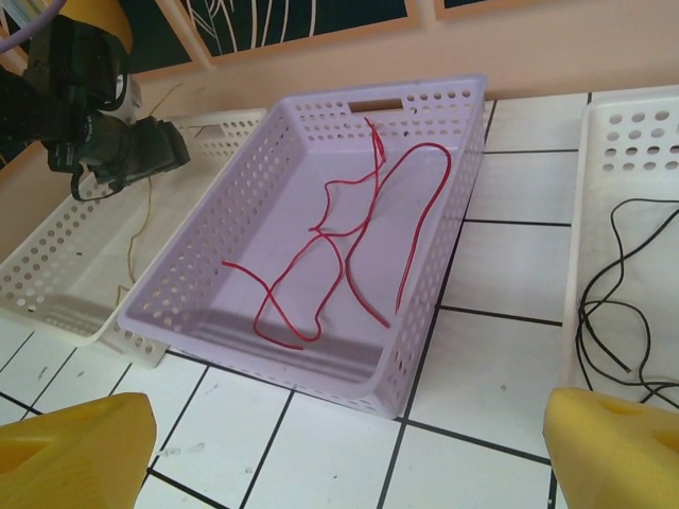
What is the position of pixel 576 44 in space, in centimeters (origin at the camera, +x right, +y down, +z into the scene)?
(25.0, -22.7, 43.7)

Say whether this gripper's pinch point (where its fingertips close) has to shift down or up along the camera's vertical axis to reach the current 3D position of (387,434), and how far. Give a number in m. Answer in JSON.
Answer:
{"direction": "down", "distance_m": 0.094}

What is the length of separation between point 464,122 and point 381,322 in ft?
0.76

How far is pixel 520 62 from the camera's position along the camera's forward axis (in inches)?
18.54

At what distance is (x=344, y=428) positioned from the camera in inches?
12.54

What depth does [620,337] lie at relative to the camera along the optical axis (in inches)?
11.41

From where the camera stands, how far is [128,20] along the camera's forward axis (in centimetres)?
62.6

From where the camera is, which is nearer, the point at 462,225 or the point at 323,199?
the point at 462,225

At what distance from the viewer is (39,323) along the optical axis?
402mm

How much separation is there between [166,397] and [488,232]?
0.34m

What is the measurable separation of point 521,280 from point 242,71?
50.5 cm

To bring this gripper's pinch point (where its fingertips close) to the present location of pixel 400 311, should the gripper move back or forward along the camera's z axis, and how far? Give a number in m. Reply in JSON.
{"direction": "forward", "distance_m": 0.177}

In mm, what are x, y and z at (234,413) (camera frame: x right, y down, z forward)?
(-90, 133, 360)

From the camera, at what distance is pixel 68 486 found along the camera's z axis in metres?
0.07

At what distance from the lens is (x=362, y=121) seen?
0.49 metres

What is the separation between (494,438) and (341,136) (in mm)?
384

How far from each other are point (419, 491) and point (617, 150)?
298mm

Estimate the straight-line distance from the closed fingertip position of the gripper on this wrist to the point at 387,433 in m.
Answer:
0.23

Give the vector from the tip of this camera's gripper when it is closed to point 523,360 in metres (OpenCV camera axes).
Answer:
(0.133, 0.039, 0.212)

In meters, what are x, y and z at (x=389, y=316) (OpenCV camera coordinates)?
(0.044, 0.050, 0.365)

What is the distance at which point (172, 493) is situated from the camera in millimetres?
333

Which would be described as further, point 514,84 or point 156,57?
point 156,57

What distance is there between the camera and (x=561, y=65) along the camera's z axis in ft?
1.50

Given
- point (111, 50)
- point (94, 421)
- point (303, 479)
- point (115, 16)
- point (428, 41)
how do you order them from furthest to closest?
1. point (115, 16)
2. point (428, 41)
3. point (111, 50)
4. point (303, 479)
5. point (94, 421)

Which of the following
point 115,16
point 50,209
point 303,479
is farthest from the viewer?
point 50,209

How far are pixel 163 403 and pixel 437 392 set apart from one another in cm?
25.5
